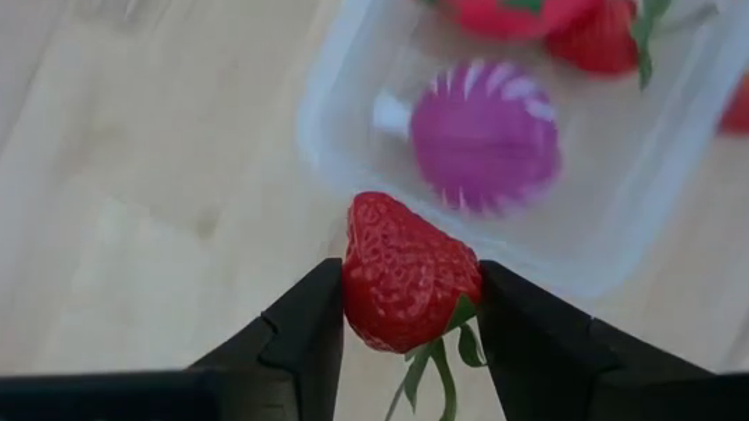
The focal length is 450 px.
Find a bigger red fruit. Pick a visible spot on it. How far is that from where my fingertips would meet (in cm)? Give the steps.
Where the fingertips would meet: pixel (417, 285), depth ≈ 11.0 cm
Bigger red fruit: pixel (410, 272), depth ≈ 9.3 cm
Forward = object depth - fingertip depth = 9.3 - 11.0 = -1.7 cm
Right of the fingertips ≈ -0.3 cm
Down from the fingertips ≈ -0.5 cm
Distance = √(forward² + right² + down²) = √((-1.7)² + (-0.3)² + (-0.5)²) = 1.8 cm
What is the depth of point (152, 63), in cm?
18.7
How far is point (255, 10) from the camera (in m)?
0.19
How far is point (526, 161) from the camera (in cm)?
14.6
